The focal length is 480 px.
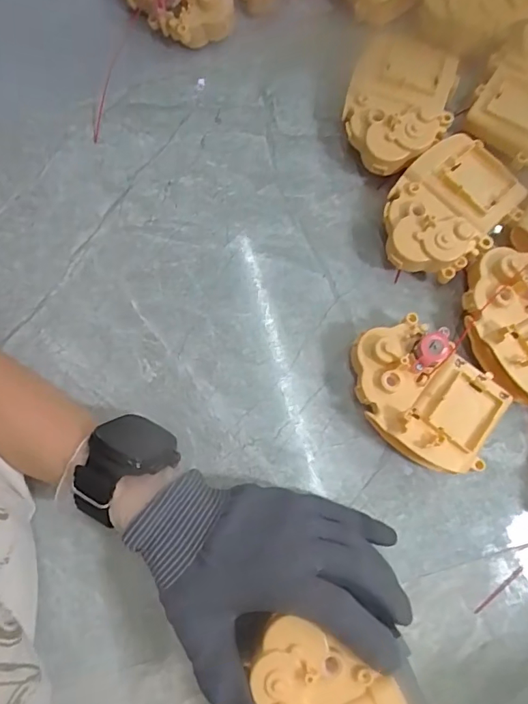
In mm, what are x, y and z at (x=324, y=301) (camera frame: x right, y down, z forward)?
(43, -36, 344)

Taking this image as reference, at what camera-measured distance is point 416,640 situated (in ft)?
0.978

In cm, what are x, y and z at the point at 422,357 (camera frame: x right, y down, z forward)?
(9.7, 0.4, 29.8)

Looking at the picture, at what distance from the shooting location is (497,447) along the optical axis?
323 millimetres

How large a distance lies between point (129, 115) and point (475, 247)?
0.277 metres

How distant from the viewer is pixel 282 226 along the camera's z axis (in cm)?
35.6

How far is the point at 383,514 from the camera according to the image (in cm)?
31.4

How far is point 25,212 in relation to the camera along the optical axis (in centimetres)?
36.3

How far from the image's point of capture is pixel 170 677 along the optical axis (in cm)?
29.5

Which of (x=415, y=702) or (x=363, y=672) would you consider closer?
(x=363, y=672)

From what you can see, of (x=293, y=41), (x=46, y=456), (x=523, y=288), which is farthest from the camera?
(x=293, y=41)

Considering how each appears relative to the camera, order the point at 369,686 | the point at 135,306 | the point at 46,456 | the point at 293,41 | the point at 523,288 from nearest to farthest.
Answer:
the point at 369,686
the point at 46,456
the point at 523,288
the point at 135,306
the point at 293,41

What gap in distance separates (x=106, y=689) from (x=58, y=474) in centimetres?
13.7

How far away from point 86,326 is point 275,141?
200mm

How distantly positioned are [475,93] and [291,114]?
135 mm

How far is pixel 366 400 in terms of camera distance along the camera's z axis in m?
0.306

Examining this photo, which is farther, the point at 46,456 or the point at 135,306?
the point at 135,306

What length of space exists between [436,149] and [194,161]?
17.6 centimetres

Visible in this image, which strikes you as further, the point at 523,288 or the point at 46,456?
the point at 523,288

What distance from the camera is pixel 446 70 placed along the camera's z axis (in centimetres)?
34.6

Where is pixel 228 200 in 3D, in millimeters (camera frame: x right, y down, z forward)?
(-26, -113, 363)

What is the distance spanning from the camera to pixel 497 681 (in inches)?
11.54

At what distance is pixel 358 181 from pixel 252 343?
14.8 cm
